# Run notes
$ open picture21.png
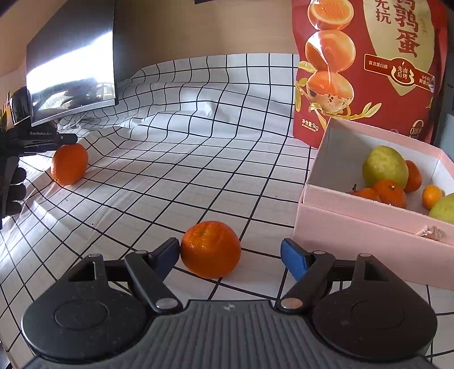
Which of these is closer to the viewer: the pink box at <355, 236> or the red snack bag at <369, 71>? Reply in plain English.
The pink box, it seems.
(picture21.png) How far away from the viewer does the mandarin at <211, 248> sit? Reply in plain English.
That's 4.7 inches.
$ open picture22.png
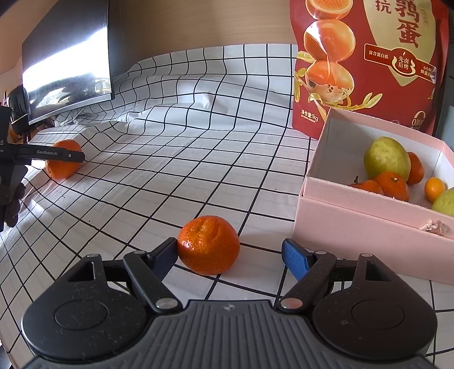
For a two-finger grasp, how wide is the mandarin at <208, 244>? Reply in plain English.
It's about 1.6 inches across.
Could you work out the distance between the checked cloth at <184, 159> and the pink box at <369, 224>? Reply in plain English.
Close to 10.0 inches.
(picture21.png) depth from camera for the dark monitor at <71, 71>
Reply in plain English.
15.7 inches or so.
